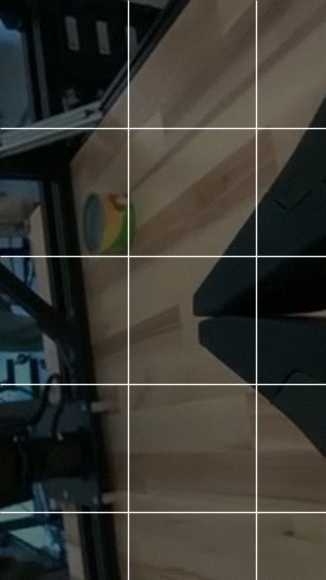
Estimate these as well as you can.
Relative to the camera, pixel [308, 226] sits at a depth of seven centimetres.
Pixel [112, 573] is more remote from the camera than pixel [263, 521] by twenty-two centimetres.
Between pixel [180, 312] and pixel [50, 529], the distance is two hundred forty-five centimetres.
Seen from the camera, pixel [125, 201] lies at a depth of sixty-three centimetres.
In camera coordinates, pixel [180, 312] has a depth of fifty-four centimetres.
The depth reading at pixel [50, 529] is two hundred sixty-six centimetres.
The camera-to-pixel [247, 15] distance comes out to forty-six centimetres.
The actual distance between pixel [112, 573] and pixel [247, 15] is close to fifty-seven centimetres.
